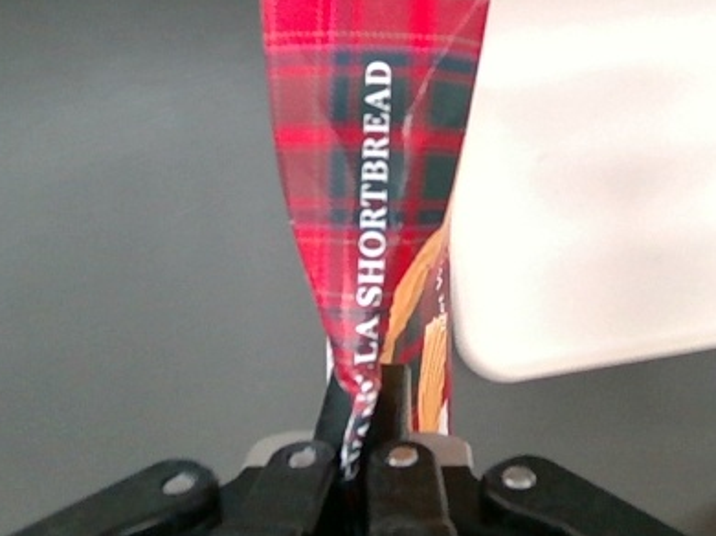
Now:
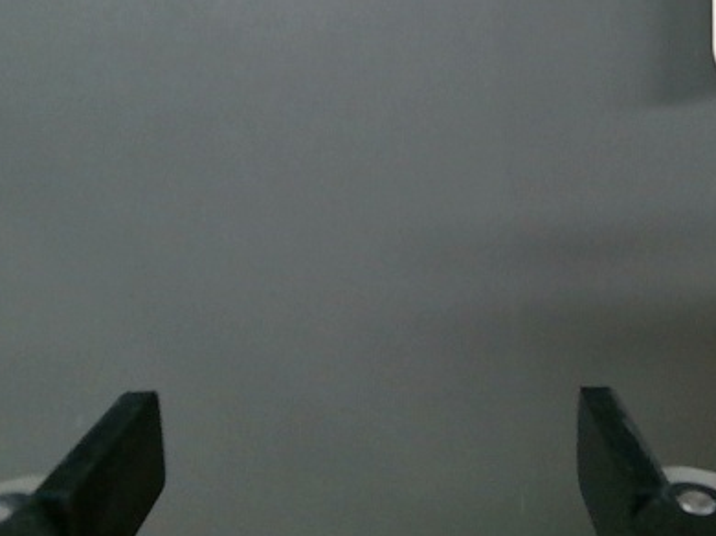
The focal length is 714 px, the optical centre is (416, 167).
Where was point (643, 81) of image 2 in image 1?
hidden
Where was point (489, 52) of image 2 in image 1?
[201, 355]
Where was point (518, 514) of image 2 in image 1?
out of view
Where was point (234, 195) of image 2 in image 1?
out of view
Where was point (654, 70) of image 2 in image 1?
hidden
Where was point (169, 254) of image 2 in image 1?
out of view
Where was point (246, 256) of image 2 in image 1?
out of view
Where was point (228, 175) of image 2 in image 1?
out of view
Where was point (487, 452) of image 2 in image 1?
out of view
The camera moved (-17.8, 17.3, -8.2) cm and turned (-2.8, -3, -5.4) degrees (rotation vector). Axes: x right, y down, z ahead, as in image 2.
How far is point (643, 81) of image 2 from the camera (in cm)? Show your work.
Same point in image 1: hidden, so can't triangulate
Estimated depth: about 54.6 cm
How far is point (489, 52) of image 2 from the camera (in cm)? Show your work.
Same point in image 1: (201, 355)
Lens distortion: small
Corrected for the turn = (201, 355) rotated by (2.8, 3, 5.4) degrees = (229, 297)
Disparity in x = 229 - 489 = -260 px
Pixels from centre = 229 - 416 = -187 px
Depth = (focal length * move right - pixels from centre * move ahead) / disparity = (714 * (-17.8) - (-187) * (-8.2)) / (-260) = (-12709.2 - 1533.4) / (-260) = -14242.6 / (-260) = 54.8 cm
